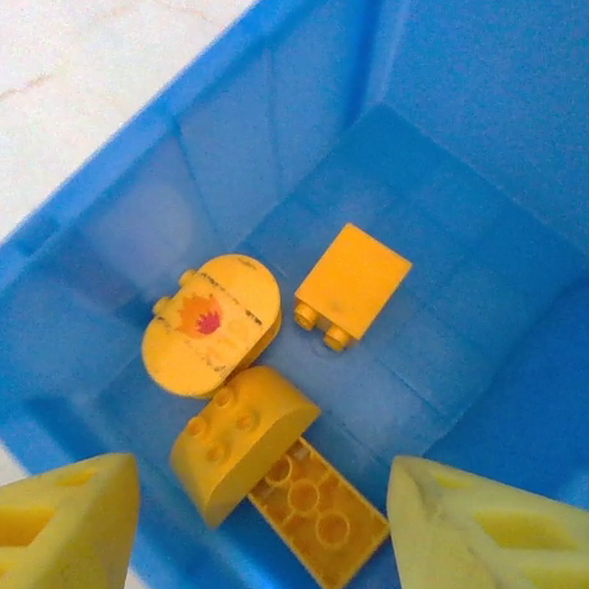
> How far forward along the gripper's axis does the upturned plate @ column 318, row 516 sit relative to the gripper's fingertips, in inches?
Approximately 2.3 in.
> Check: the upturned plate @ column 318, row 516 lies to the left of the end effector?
No.
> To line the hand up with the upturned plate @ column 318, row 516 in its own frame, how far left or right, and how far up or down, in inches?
Right 0.8 in / down 3.2 in.
